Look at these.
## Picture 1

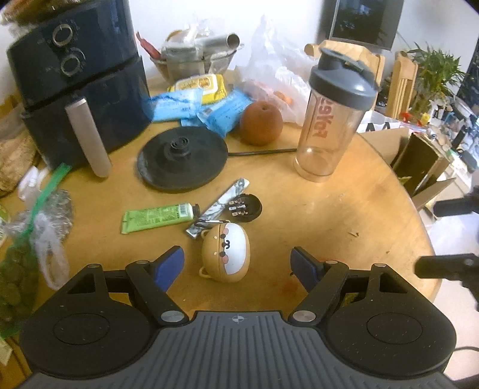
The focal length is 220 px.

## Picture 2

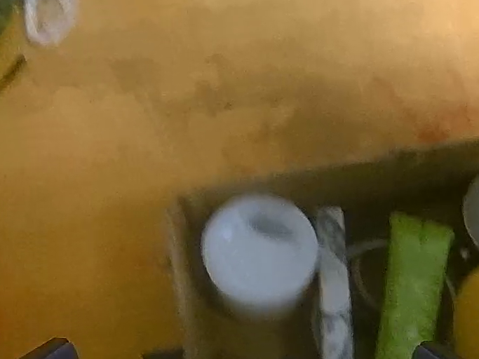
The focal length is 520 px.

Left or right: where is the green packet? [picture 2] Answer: right
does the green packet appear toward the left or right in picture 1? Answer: left
